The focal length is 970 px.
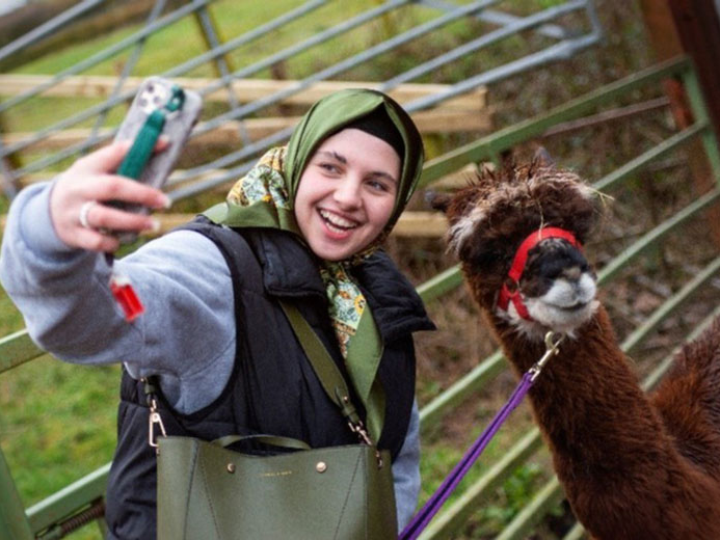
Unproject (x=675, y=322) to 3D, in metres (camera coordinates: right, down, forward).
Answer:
(1.85, 0.31, 5.68)

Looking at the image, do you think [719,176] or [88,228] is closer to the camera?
[88,228]

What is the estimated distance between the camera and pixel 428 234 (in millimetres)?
5619

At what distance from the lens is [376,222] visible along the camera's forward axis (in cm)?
202

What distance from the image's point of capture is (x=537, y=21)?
5.45m

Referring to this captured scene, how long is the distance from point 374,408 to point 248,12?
10.3 meters

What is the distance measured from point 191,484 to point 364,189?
72 centimetres

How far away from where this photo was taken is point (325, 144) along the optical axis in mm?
1985

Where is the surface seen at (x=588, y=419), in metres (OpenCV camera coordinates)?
(0.62, 0.41, 2.63)

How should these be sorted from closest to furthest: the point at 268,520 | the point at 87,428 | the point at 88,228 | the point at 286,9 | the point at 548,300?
1. the point at 88,228
2. the point at 268,520
3. the point at 548,300
4. the point at 87,428
5. the point at 286,9

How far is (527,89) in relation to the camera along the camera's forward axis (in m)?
8.23

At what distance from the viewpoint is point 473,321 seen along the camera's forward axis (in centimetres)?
527

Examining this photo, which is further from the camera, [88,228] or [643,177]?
[643,177]

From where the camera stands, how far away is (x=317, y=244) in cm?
197

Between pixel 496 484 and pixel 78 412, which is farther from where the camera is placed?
pixel 78 412

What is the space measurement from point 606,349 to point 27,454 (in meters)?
3.29

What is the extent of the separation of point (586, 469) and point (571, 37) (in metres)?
3.73

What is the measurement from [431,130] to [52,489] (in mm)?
3000

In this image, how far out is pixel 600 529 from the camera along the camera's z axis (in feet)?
8.53

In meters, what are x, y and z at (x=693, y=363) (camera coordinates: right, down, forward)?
(1.10, 0.31, 3.19)

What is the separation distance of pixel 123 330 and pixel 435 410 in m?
2.04

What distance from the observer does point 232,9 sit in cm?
1220

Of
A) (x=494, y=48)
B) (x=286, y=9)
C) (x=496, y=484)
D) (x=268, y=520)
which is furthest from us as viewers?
(x=286, y=9)
